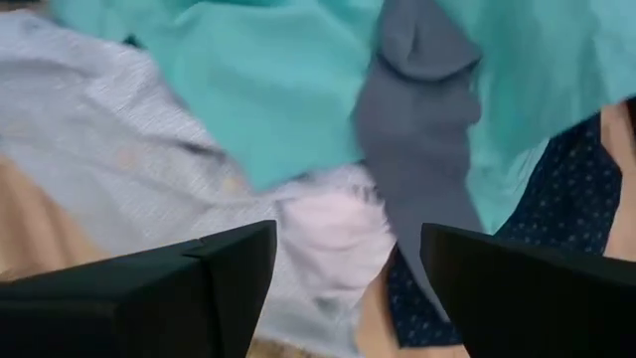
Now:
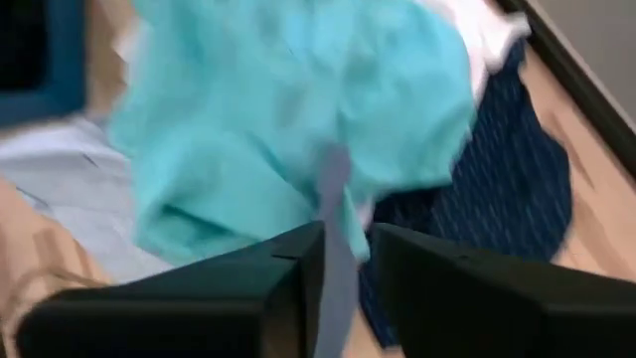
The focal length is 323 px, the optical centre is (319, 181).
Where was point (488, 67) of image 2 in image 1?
hidden
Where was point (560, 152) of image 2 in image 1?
[617, 172]
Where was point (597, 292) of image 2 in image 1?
on the gripper
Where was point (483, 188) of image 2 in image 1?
[530, 200]
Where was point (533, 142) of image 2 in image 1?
[590, 160]
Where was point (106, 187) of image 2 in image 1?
[92, 139]
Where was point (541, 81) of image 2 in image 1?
hidden
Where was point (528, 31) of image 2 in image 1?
hidden
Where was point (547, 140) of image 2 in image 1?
[605, 161]
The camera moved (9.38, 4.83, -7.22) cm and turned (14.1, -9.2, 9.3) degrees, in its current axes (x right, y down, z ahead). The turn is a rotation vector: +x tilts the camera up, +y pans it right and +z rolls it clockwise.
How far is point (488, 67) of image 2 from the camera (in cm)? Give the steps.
In image 1: hidden, so can't triangulate
Estimated depth ≈ 36.1 cm
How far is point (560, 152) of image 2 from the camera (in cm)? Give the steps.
In image 1: (617, 172)
Lens distortion: small
Corrected for the turn = (617, 172) rotated by (-14.1, 9.2, -9.3) degrees = (733, 195)
Parallax in x = 733 - 560 = 173 px
Pixels from centre = 733 - 319 = 414 px
Depth = (focal length × move right - pixels from centre × move ahead) / parallax = (323 × 9.38 - 414 × (-7.22)) / 173 = (3029.74 - (-2989.08)) / 173 = 6018.82 / 173 = 34.8 cm
